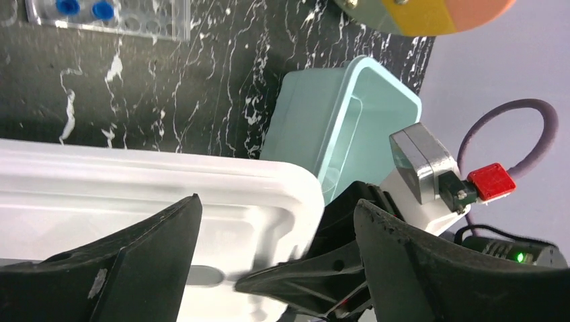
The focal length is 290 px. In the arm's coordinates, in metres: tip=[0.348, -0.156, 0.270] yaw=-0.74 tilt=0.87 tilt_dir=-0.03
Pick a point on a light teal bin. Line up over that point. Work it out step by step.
Light teal bin: pixel (345, 105)
Where the gripper would land: (257, 189)
Offset right in the picture ≈ 0.195 m
Offset up in the picture ≈ 0.015 m
Picture right, in the arm's axes = (cos(yaw), sin(yaw)) = (cos(-0.74), sin(-0.74)) = (0.738, -0.674)
Picture up, in the arm's axes = (-sin(yaw), cos(yaw)) = (0.674, 0.738)
Move = offset right × picture right + offset up × picture up = 0.195 × (0.738, -0.674) + 0.015 × (0.674, 0.738) = (0.154, -0.120) m
New position = tip + move = (0.348, -0.156) + (0.154, -0.120) = (0.502, -0.276) m
Distance to move = √(0.154² + (-0.120)²) = 0.195 m
Lined up already (within 0.02 m)? 0.195 ≥ 0.02, so no
